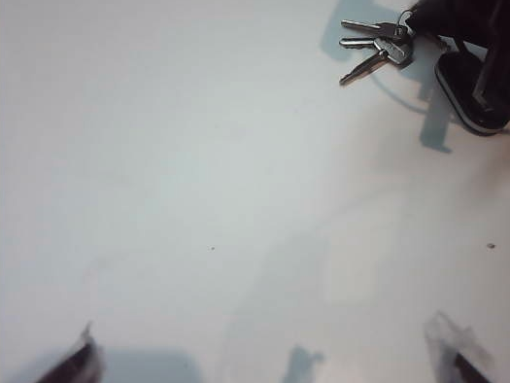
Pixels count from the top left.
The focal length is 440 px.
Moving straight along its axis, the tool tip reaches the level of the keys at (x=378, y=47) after 0.266m.
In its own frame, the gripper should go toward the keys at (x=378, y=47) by 0.058m to the right and 0.011m up.
